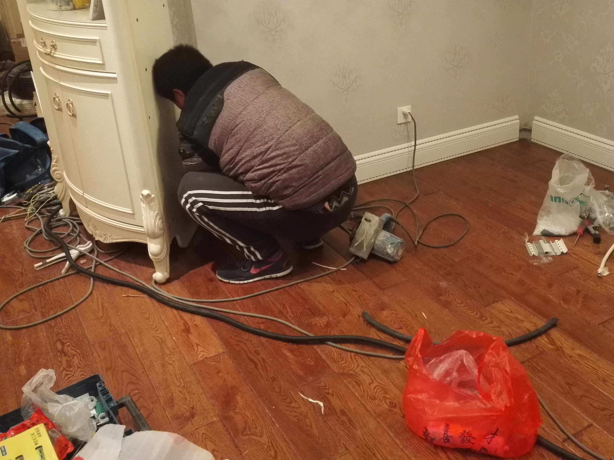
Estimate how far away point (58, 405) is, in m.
1.70
